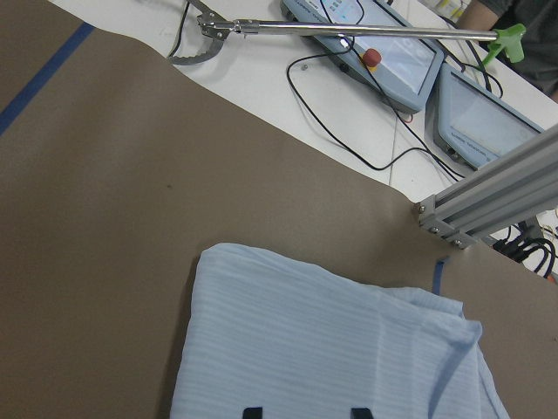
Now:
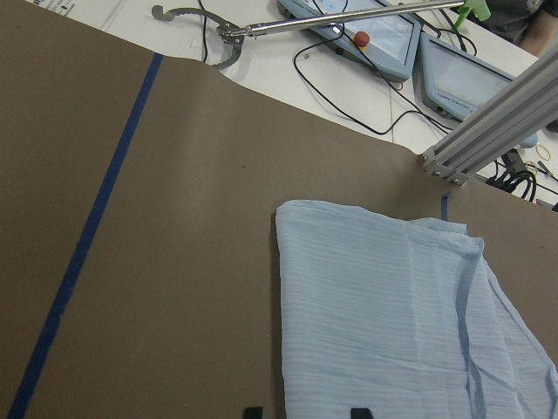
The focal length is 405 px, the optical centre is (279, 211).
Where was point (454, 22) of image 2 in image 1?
[482, 58]
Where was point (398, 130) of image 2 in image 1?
[399, 168]
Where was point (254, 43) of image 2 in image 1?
[243, 42]
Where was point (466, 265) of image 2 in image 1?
[455, 358]
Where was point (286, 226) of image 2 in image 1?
[209, 278]
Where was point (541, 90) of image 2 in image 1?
out of view
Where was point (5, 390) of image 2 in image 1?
out of view
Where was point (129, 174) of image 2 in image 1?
out of view
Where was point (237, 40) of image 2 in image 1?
[220, 34]
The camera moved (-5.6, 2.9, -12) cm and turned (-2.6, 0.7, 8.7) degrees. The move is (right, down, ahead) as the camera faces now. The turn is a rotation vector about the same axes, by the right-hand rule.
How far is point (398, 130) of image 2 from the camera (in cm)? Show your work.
Match in image 1: (399, 168)
Lens distortion: small
Without the rotation = (399, 168) rotated by (2.6, -0.7, -8.7) degrees = (385, 132)
Parallax in x = 385 − 398 = -13 px
Pixels from centre = 385 − 279 = 106 px
Depth = (focal length × move right − pixels from centre × move ahead) ÷ parallax = (405 × (-5.6) − 106 × (-12)) ÷ (-13) = (-2268 − (-1272)) ÷ (-13) = -996 ÷ (-13) = 76.6 cm
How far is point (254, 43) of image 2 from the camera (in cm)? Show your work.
Match in image 1: (243, 42)
Lens distortion: small
Without the rotation = (243, 42) rotated by (2.6, -0.7, -8.7) degrees = (210, 28)
Parallax in x = 210 − 254 = -44 px
Pixels from centre = 210 − 279 = -69 px
Depth = (focal length × move right − pixels from centre × move ahead) ÷ parallax = (405 × (-5.6) − (-69) × (-12)) ÷ (-44) = (-2268 − 828) ÷ (-44) = -3096 ÷ (-44) = 70.4 cm
